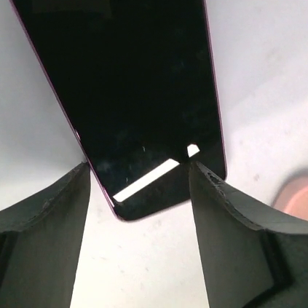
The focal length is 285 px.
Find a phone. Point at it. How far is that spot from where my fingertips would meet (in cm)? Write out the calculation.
Where the fingertips would meet: at (138, 171), depth ~ 14.9 cm
Phone: at (126, 69), depth ~ 13.0 cm
Forward = object depth - fingertip depth = 13.0 - 14.9 = -1.9 cm
Right of the fingertips ~ -0.5 cm
Down from the fingertips ~ -4.8 cm
Straight-line distance = sqrt(forward**2 + right**2 + down**2) = sqrt((-1.9)**2 + (-0.5)**2 + (-4.8)**2) = 5.2 cm
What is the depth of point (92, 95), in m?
0.13
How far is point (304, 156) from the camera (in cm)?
18.7
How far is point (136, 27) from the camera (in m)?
0.12
